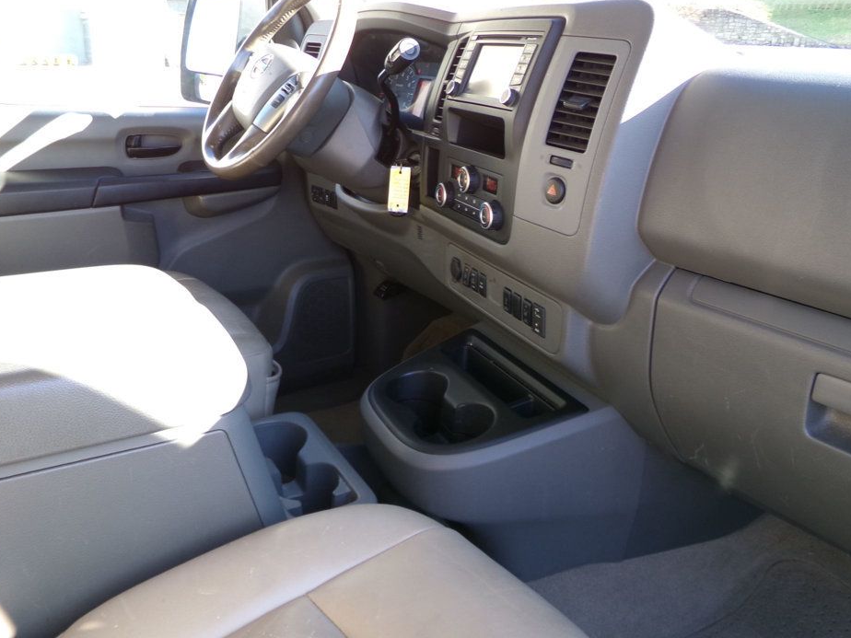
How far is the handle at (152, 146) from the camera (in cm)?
163.0
